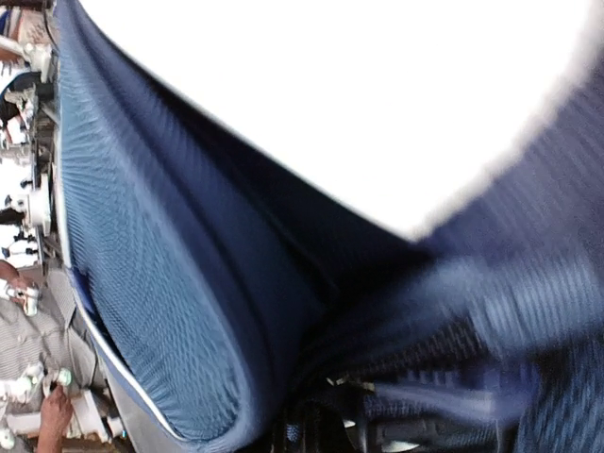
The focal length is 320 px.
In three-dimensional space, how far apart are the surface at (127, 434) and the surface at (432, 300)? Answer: approximately 0.734m
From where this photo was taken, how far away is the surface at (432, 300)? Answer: approximately 0.074m
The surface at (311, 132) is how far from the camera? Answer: approximately 0.077m
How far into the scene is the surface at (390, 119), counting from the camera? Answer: approximately 0.070m
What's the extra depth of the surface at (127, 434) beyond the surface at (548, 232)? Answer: approximately 0.470m
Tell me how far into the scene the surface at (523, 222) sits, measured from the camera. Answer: approximately 0.063m
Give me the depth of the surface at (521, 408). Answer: approximately 0.071m
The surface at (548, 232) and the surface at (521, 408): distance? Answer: approximately 0.055m
